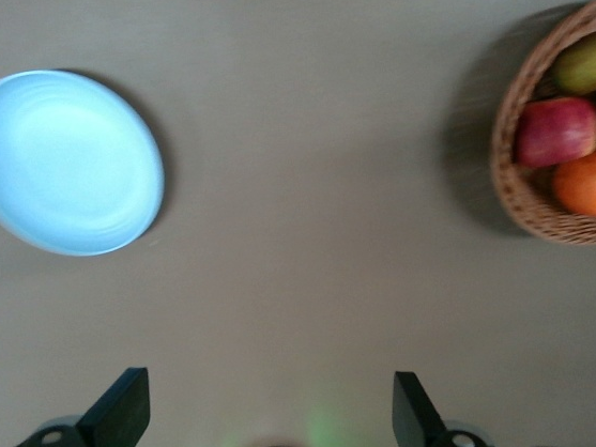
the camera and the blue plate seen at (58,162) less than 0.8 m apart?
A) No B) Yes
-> B
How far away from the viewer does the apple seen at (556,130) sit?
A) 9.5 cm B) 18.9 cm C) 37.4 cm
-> C
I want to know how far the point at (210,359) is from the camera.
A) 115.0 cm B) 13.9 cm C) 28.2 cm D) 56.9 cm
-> D
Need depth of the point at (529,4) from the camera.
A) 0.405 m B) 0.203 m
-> A
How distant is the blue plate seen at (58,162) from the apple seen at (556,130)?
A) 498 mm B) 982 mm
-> A
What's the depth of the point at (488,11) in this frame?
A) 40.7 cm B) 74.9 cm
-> A
